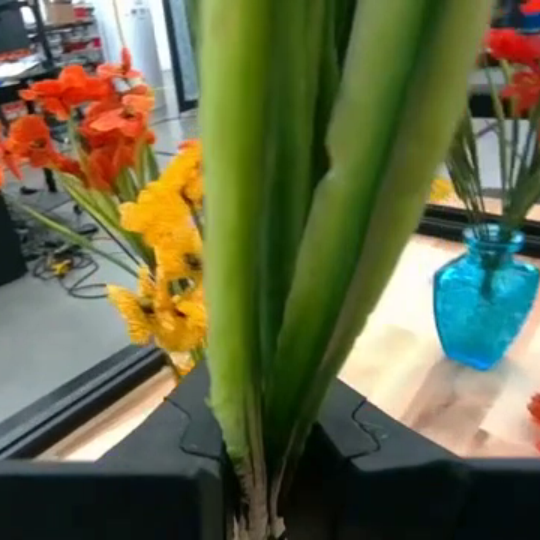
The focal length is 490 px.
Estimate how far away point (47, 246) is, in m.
2.999
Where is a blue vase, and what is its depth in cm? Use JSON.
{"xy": [483, 284], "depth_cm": 41.6}
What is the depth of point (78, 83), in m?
0.291
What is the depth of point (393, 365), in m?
0.470
